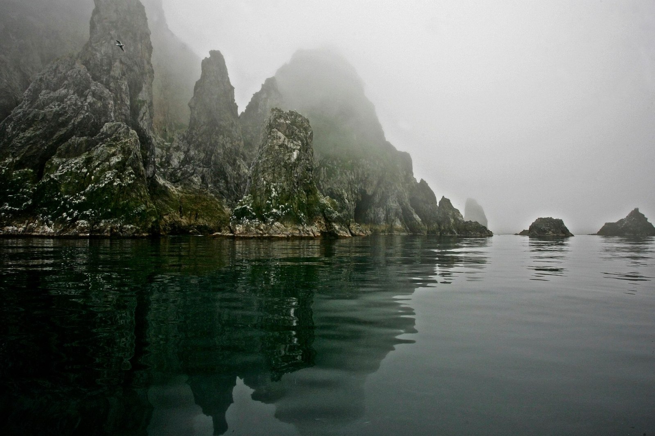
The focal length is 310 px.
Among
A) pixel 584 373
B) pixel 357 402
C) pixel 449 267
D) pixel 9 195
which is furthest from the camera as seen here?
pixel 9 195

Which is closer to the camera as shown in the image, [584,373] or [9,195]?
[584,373]

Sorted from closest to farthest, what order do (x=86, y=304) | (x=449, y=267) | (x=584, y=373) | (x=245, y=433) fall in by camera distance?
(x=245, y=433)
(x=584, y=373)
(x=86, y=304)
(x=449, y=267)

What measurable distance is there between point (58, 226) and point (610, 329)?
80.4m

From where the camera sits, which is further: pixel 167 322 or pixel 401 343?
pixel 167 322

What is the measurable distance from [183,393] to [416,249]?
38.7 meters

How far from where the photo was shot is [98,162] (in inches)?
2808

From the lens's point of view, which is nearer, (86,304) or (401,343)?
(401,343)

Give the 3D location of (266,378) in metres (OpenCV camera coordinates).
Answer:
(-0.95, 2.52, 4.84)

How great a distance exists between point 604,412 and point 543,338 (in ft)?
10.5

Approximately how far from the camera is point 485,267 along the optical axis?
20797 millimetres

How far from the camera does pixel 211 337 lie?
6688mm

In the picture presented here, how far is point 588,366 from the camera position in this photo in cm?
528

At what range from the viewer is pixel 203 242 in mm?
49844

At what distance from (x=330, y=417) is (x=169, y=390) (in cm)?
237

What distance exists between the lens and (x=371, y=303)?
10.1 meters

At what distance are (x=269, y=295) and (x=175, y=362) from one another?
5.58 metres

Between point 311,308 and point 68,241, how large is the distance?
165 feet

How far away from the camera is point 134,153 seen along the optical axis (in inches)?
3039

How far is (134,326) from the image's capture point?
733 cm

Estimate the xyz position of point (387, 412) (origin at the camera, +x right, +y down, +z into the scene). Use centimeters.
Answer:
(75, 243, 386)

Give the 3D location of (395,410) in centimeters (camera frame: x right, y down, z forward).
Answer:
(86, 243, 390)

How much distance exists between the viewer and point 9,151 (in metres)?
67.8
